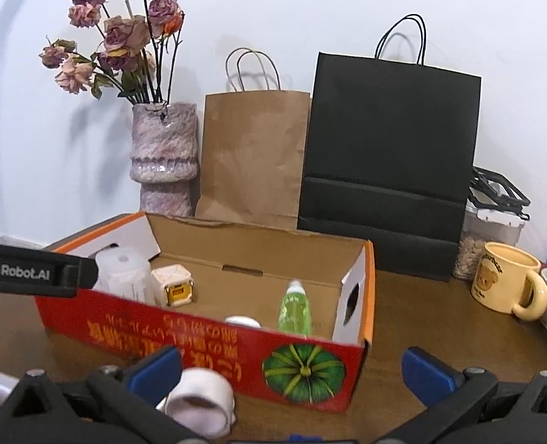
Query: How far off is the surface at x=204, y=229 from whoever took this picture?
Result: 0.475m
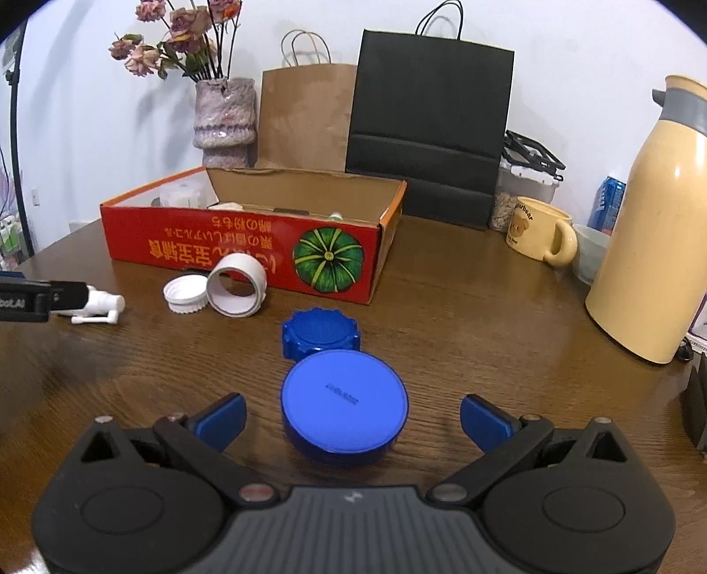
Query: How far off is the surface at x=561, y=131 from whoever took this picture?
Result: 0.476m
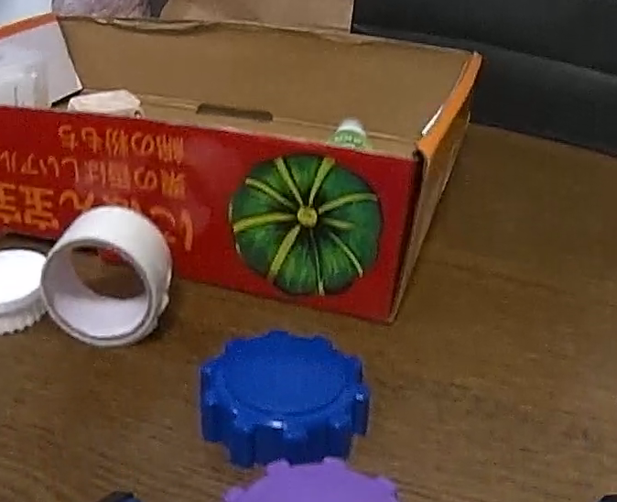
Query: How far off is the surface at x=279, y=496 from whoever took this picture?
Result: 0.159m
